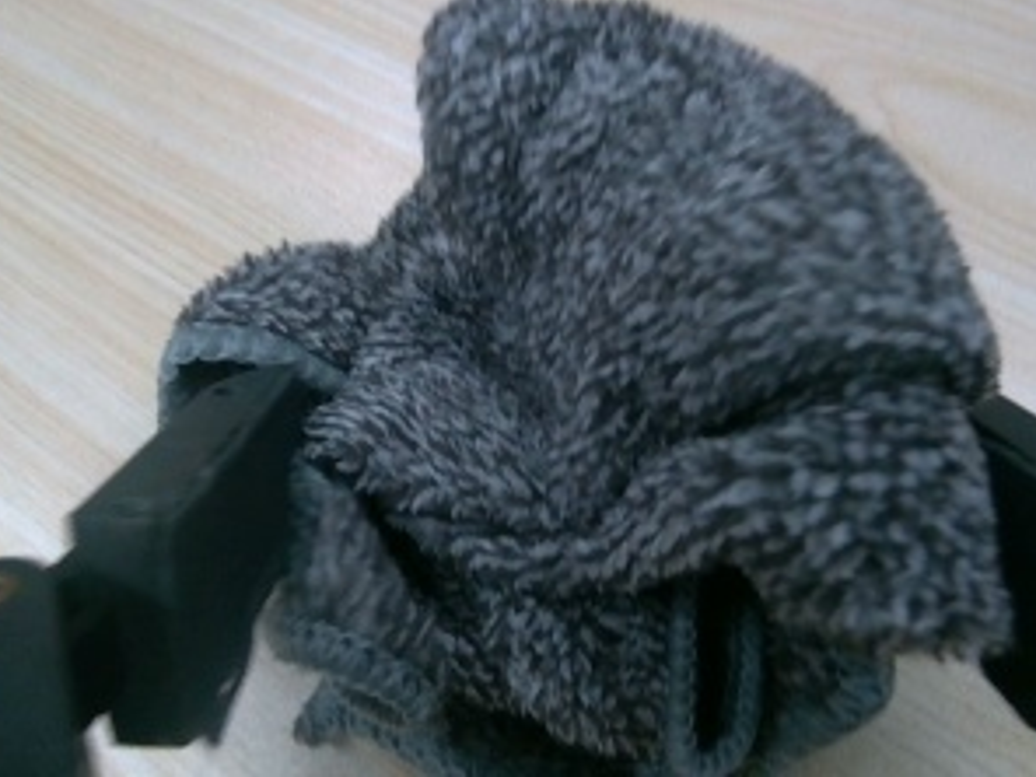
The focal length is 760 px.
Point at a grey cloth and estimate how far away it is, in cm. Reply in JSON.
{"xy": [642, 344], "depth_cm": 7.0}
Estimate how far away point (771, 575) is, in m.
0.061
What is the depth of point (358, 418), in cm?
7.9
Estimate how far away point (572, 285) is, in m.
0.076
